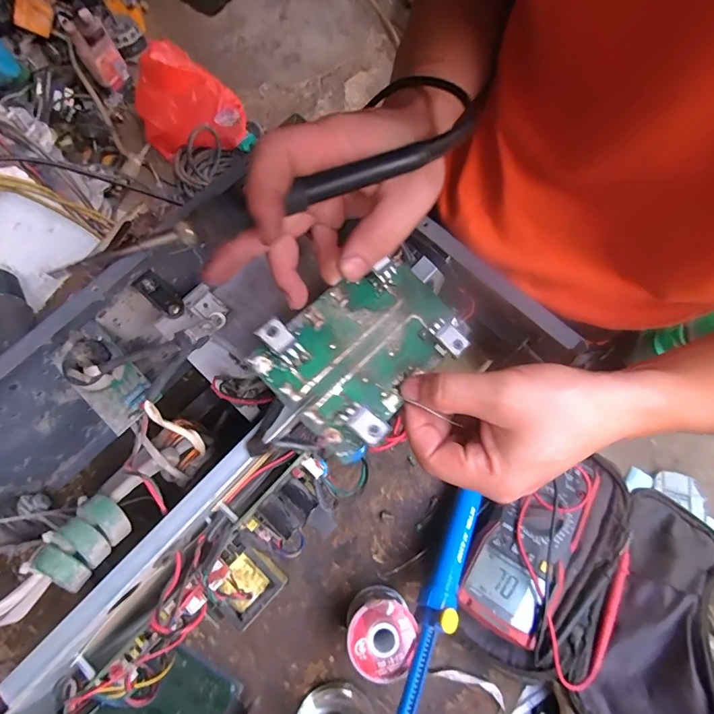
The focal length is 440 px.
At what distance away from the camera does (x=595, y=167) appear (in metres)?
0.279

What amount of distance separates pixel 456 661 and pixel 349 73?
1.742 m

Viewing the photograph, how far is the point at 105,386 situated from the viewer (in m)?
0.333

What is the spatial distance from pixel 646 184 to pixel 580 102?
63mm

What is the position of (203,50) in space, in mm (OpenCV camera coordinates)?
(-552, -1097, 1573)

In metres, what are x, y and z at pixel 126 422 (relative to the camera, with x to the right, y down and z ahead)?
(-0.171, 0.049, 0.325)

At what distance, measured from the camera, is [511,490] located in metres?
0.236

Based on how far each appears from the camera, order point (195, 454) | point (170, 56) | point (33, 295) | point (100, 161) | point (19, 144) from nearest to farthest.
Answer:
point (195, 454)
point (33, 295)
point (19, 144)
point (170, 56)
point (100, 161)

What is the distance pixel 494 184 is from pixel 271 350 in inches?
9.27

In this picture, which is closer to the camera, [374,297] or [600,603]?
[374,297]

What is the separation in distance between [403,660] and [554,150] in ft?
1.396

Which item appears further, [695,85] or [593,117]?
[593,117]

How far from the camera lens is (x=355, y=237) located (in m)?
0.238

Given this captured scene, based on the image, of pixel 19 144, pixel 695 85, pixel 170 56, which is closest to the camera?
pixel 695 85

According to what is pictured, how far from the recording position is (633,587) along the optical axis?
17.65 inches

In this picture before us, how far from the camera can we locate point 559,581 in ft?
1.372

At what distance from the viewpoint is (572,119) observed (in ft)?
0.893

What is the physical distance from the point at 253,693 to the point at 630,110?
0.562 metres

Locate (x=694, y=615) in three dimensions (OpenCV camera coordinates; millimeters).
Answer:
(318, 244, 414)

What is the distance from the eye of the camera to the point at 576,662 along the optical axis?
0.406 m

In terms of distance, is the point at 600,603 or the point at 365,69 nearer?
the point at 600,603

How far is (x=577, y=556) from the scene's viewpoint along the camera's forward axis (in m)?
0.440

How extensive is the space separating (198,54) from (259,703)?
1880 millimetres
